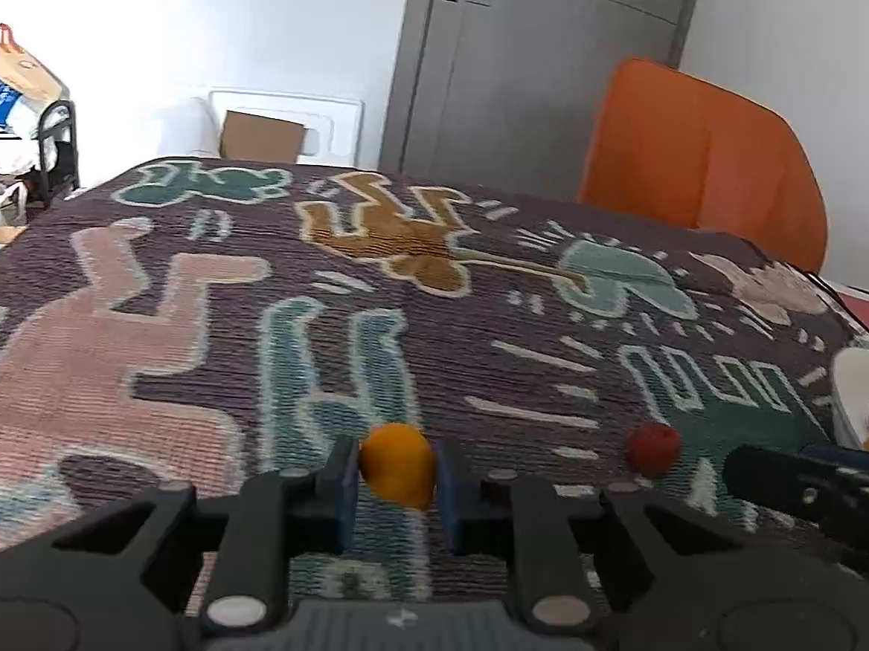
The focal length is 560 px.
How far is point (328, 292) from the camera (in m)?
0.295
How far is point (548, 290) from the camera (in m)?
0.344
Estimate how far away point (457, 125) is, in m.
1.615
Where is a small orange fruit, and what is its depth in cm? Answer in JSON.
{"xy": [396, 453], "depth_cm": 13.3}
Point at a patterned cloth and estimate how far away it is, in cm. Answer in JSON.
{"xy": [201, 322], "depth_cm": 25.7}
